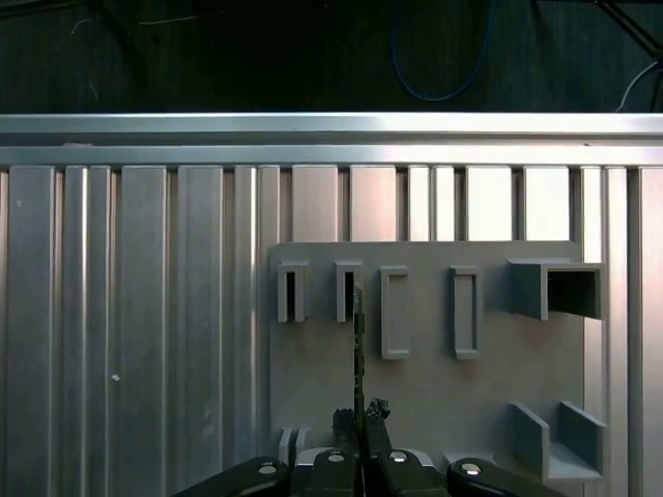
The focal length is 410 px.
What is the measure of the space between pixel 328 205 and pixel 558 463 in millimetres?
213

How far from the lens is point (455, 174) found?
0.930ft

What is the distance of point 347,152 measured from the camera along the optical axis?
279 millimetres

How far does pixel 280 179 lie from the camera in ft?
0.925

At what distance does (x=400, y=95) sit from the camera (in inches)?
42.01

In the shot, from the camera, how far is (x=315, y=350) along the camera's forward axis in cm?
27.3

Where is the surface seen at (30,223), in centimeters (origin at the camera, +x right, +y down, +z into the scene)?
(-20.6, -2.1, 28.0)

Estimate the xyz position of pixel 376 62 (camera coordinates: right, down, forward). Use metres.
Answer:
(0.122, -0.501, 1.068)

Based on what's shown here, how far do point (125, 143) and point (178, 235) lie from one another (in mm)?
76

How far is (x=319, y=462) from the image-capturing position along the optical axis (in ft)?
0.341

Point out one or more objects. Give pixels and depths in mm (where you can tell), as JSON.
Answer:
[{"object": "fixture", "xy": [426, 395], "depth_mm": 272}, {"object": "ram", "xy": [358, 342]}]

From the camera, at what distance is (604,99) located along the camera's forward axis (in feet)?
3.507

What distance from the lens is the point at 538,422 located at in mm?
239

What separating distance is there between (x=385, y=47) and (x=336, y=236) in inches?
37.92

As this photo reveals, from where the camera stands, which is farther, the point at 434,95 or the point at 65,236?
the point at 434,95

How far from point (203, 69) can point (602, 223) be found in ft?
3.453
